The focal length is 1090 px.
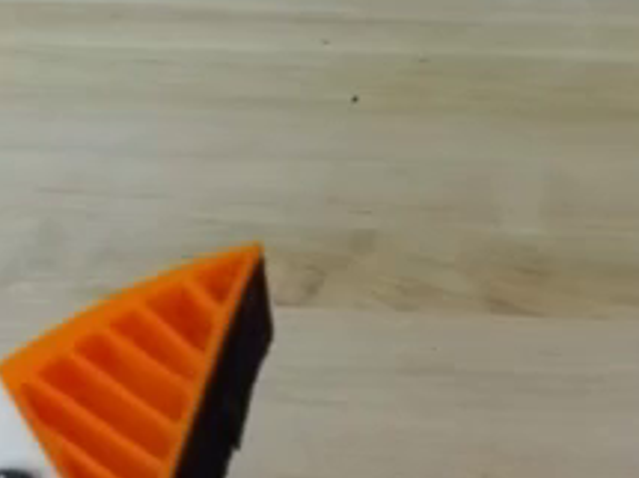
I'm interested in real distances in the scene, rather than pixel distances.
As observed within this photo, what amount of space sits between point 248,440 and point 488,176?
0.534ft

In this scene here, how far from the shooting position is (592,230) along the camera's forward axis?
16.84 inches

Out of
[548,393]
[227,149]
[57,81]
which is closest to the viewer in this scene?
[548,393]

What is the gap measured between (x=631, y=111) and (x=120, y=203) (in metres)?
0.23

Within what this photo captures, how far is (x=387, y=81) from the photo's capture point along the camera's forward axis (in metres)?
0.52

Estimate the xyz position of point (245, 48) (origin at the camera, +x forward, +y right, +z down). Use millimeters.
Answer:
(560, -37, -97)

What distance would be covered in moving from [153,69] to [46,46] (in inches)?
2.56

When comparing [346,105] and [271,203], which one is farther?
[346,105]

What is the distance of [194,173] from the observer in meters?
0.48

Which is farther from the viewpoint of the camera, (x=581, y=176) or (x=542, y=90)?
(x=542, y=90)

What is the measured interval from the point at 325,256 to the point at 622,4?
0.797 ft

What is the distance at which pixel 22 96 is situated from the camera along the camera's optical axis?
54.3cm

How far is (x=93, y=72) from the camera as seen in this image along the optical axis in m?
0.56

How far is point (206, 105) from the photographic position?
52.4cm

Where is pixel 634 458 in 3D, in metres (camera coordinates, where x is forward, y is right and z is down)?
(0.344, 0.102, 0.071)

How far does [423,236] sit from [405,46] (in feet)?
0.48

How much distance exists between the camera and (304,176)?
474 mm

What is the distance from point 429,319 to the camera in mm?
400

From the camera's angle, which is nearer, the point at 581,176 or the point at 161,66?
the point at 581,176

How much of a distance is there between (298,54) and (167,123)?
0.08 meters

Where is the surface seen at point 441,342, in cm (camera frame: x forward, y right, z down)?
(39.1, 4.4, 3.7)

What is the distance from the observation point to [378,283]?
41.9 cm

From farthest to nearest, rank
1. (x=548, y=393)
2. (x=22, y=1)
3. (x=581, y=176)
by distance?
(x=22, y=1) → (x=581, y=176) → (x=548, y=393)
